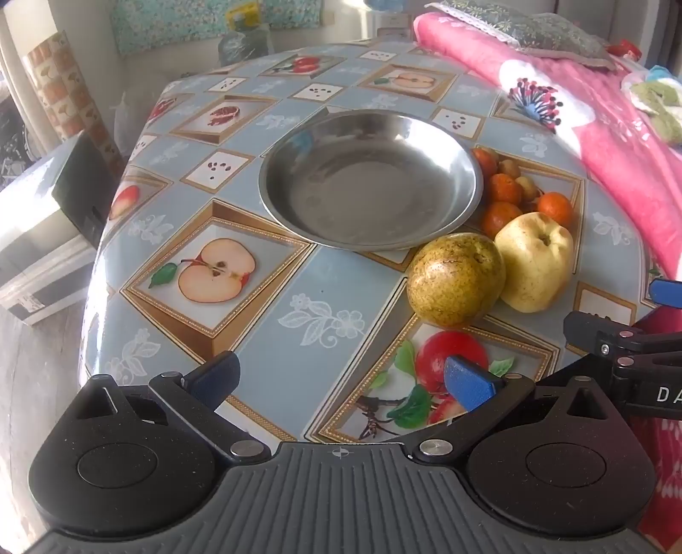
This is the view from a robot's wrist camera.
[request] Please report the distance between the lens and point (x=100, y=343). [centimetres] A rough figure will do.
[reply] About 21 centimetres.
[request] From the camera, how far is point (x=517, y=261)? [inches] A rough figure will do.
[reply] About 7 inches.
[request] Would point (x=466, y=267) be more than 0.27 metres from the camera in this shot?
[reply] No.
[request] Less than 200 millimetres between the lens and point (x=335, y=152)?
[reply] No.
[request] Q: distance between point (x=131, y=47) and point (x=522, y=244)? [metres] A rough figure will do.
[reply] About 2.08 metres.
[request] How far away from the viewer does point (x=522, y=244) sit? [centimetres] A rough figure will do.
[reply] About 18 centimetres.
